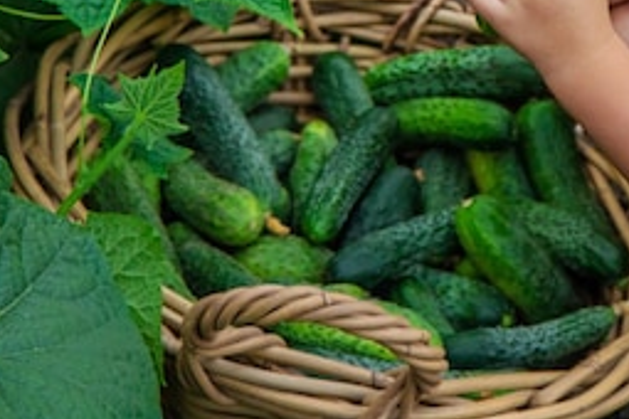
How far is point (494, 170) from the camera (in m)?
3.816
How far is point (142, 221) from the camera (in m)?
3.494
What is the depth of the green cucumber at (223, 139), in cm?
365.8
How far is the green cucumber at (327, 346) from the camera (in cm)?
324.0
